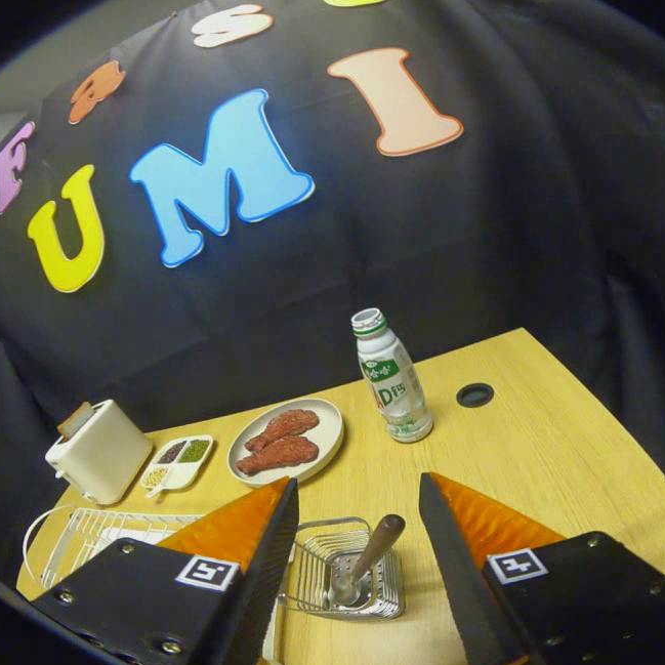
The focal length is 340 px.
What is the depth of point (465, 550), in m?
0.08
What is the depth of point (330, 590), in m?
0.22
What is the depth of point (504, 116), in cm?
42.4
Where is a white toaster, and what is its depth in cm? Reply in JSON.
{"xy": [99, 453], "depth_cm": 47.0}
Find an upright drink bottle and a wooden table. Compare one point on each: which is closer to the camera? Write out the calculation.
Upright drink bottle: pixel (392, 376), depth ≈ 35.5 cm
Wooden table: pixel (565, 468), depth ≈ 26.8 cm
Compare the depths: 26.8 < 35.5
Closer to the camera: wooden table
